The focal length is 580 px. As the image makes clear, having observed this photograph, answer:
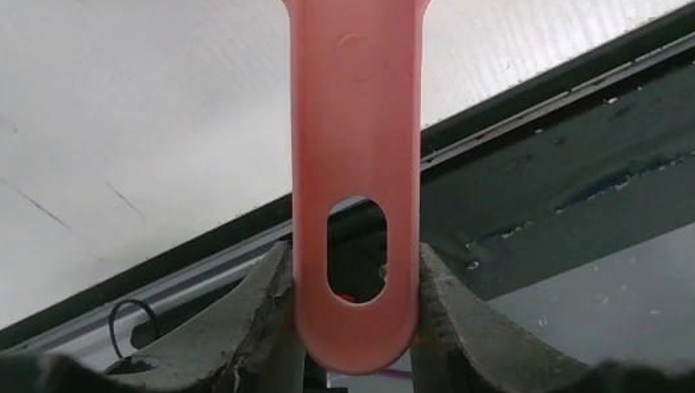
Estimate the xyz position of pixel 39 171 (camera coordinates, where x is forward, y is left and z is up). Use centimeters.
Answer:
(29.6, 15.7, 1.3)

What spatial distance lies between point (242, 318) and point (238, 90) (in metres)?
0.20

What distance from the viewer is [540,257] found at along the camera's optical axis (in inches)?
14.77

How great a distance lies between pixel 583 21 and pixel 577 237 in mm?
155

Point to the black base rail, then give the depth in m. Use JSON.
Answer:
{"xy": [658, 136], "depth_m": 0.315}

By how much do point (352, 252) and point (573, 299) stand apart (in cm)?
17.7

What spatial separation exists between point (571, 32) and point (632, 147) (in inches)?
3.67

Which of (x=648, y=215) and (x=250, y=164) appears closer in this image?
(x=250, y=164)

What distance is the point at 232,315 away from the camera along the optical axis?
0.09 m

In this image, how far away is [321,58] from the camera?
4.32 inches

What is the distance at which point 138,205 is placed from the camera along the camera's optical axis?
316 mm

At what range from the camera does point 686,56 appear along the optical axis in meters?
0.28

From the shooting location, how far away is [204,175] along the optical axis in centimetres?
30.6

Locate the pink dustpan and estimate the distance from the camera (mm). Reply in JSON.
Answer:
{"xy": [352, 123], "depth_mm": 113}

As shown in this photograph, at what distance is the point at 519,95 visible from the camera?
11.34 inches

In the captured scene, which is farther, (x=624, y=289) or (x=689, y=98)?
(x=624, y=289)

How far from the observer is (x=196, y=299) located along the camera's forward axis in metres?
0.37

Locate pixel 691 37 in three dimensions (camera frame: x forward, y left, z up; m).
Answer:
(0.273, -0.169, 0.078)

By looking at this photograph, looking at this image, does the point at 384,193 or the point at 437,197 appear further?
the point at 437,197
